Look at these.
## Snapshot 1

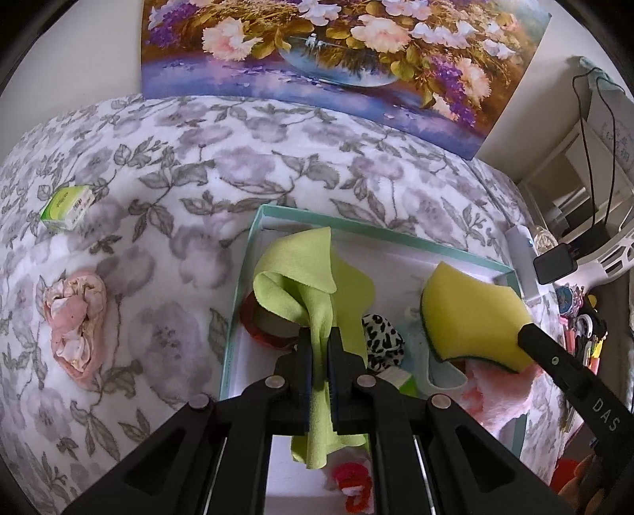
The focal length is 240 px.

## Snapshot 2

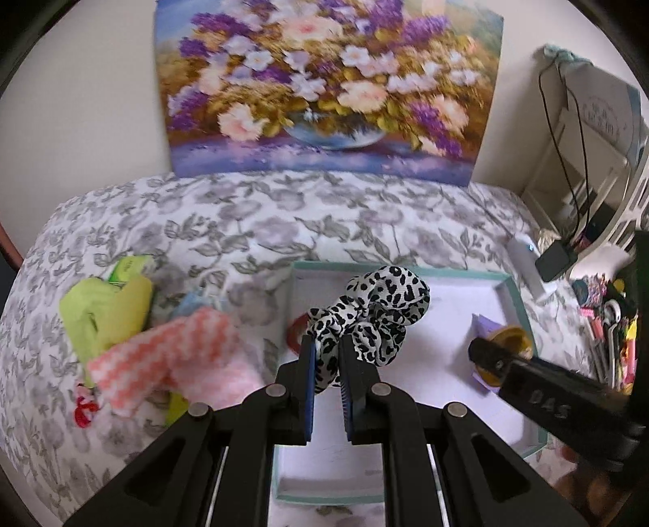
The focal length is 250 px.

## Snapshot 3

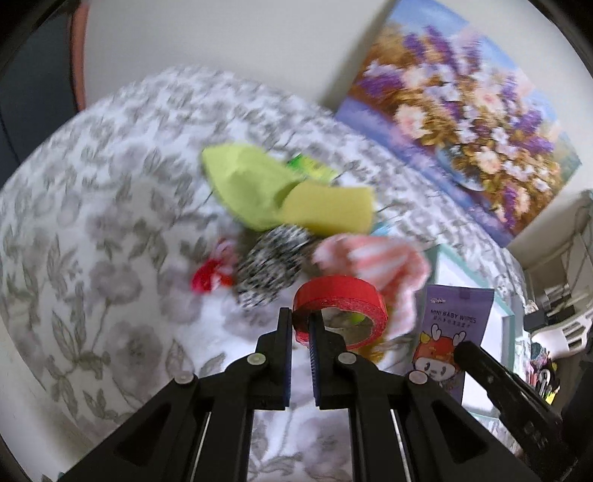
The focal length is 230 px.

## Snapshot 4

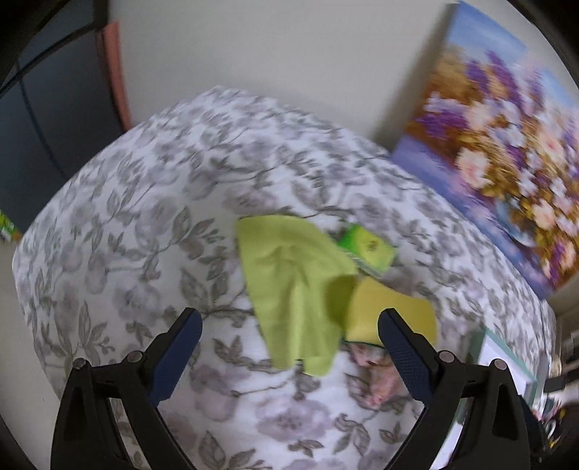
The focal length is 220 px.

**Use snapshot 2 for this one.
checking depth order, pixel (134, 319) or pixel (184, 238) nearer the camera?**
The closer one is pixel (134, 319).

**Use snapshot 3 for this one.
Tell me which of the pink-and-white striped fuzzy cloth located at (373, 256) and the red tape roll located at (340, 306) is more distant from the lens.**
The pink-and-white striped fuzzy cloth is the more distant one.

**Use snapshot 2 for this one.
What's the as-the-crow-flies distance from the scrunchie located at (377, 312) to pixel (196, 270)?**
Close to 242 mm.

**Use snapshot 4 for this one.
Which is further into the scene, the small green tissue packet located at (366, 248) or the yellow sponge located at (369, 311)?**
Looks like the small green tissue packet.

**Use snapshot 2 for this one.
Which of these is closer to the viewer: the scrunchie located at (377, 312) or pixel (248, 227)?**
The scrunchie located at (377, 312) is closer to the camera.

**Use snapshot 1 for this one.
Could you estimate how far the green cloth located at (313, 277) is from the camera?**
About 123 mm.

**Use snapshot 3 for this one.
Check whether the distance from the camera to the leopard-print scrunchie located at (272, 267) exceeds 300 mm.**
Nope

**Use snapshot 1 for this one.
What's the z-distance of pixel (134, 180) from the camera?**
Roughly 190 mm from the viewpoint.

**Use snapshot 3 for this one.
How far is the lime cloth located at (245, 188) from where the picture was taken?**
It's 269 mm away.

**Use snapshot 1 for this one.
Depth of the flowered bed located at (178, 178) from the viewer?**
Its depth is about 201 mm.

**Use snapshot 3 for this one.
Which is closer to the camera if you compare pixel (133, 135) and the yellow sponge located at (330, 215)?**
That's the yellow sponge located at (330, 215).

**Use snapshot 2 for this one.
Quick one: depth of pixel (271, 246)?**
Around 310 mm.

